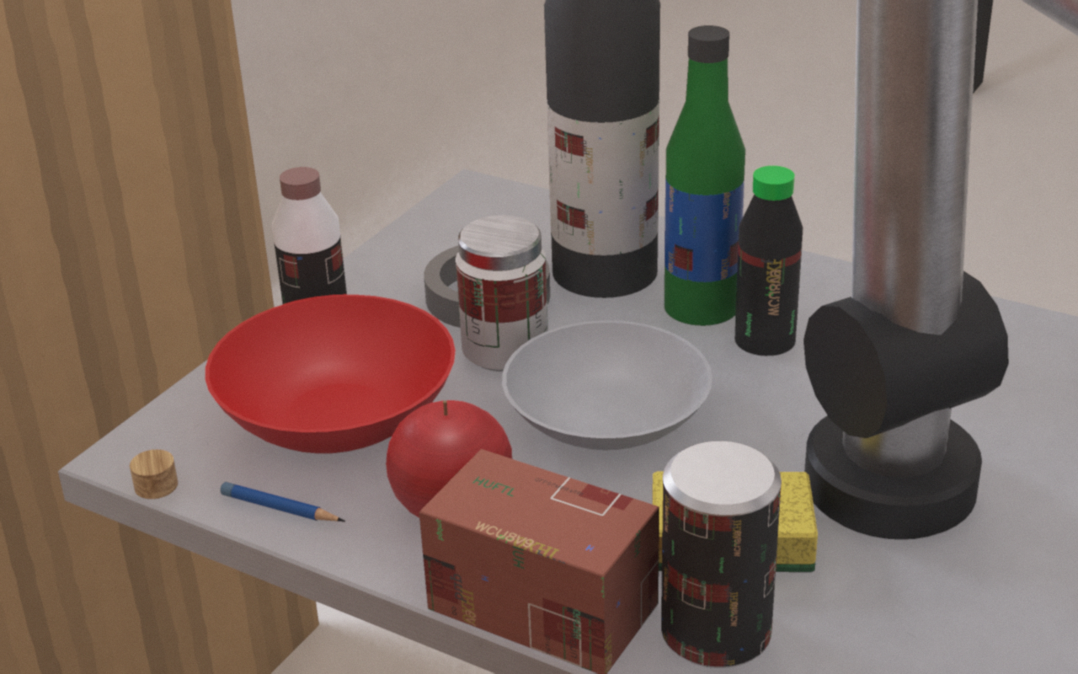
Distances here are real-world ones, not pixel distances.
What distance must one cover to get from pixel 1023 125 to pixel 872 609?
238.3 cm

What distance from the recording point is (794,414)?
114.3cm

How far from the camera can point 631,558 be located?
0.917m

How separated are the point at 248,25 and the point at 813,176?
58.10 inches

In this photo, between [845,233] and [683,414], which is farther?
[845,233]

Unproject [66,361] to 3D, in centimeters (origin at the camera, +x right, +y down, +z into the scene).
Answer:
(-44.1, 2.2, 148.5)

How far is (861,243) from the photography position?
96.2 centimetres

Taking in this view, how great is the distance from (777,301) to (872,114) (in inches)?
11.23

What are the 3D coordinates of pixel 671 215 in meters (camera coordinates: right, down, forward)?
(0.101, -0.093, 1.212)

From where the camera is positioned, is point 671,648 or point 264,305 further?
point 264,305

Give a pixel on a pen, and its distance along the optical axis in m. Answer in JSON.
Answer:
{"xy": [276, 502], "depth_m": 1.063}

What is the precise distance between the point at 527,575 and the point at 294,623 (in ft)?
3.579

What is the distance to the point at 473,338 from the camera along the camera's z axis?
1188 mm

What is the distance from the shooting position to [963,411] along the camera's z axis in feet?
3.740

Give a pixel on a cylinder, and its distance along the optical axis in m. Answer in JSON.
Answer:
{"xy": [153, 473], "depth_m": 1.073}

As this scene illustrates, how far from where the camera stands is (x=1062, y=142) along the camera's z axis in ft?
10.105

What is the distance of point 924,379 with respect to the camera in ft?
3.168

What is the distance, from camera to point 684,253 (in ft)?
3.996

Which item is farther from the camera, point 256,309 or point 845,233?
point 845,233
